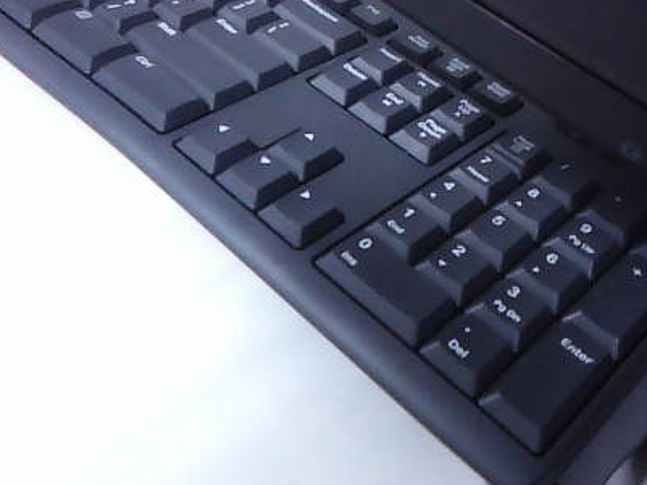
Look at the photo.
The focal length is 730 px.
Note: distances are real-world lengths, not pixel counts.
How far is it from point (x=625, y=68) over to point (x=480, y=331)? 76 millimetres
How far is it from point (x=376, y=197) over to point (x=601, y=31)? 90 millimetres
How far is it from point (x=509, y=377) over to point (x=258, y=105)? 123 millimetres
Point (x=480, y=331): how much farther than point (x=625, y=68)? 43 millimetres
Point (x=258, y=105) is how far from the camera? 247 millimetres
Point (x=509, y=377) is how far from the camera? 183 millimetres
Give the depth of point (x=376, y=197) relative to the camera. 223 millimetres
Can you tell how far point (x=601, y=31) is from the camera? 149 millimetres
